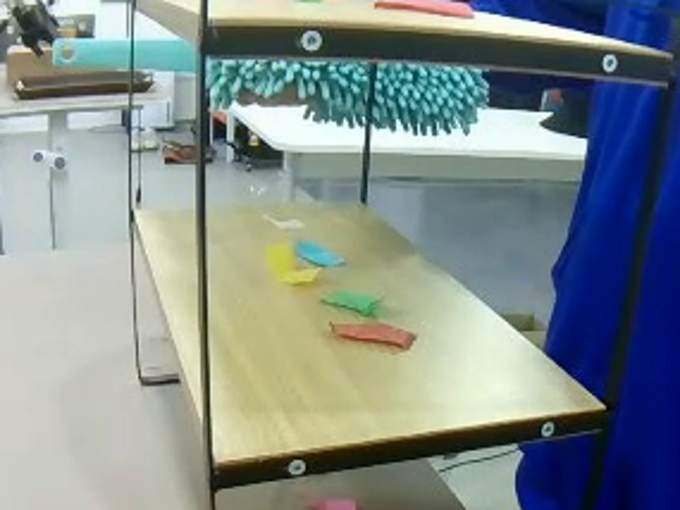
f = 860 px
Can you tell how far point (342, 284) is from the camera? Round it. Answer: 57 cm
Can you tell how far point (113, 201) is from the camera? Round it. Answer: 349 cm
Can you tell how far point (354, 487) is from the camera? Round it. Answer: 63 cm
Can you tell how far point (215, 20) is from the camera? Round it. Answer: 30 cm
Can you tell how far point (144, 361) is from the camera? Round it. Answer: 80 cm
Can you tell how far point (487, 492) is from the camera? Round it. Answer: 218 cm
